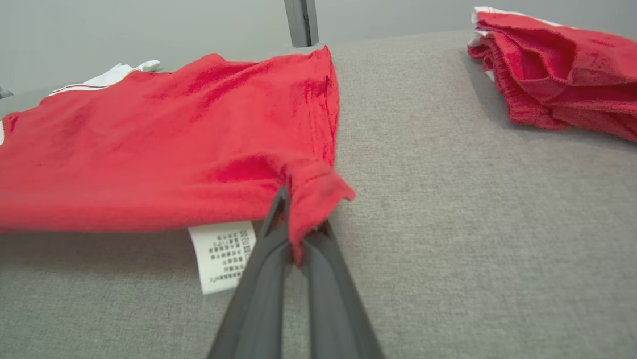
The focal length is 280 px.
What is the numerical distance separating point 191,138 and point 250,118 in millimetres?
55

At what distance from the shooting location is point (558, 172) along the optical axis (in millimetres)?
183

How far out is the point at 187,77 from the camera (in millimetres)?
293

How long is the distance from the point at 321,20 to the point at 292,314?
2.060 feet

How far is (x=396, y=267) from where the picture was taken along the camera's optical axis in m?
0.153

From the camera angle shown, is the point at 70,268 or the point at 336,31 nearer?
the point at 70,268

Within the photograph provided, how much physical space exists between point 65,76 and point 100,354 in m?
0.953

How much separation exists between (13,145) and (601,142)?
0.522 metres

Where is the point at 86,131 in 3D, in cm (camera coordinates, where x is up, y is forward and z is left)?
(5.0, 26.5, 23.9)

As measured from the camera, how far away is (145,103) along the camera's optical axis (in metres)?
0.281

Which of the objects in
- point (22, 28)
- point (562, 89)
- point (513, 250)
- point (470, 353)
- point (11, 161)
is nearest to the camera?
point (470, 353)

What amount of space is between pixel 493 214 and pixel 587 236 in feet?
0.154

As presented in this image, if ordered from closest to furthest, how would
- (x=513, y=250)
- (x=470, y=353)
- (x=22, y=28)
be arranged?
1. (x=470, y=353)
2. (x=513, y=250)
3. (x=22, y=28)

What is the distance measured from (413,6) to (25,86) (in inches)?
44.66

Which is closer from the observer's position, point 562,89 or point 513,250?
point 513,250

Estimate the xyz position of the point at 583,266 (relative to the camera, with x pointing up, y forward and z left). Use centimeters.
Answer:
(-4.5, 14.5, -13.6)

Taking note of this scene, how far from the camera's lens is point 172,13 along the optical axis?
1.988 feet

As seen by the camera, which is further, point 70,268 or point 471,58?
point 471,58

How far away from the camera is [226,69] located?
296 mm

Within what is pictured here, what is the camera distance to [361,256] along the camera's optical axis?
6.26 inches

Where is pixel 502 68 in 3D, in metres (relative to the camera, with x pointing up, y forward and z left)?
(0.084, 0.216, -0.139)

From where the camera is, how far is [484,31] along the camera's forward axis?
248 millimetres

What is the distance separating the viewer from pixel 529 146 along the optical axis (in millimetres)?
200
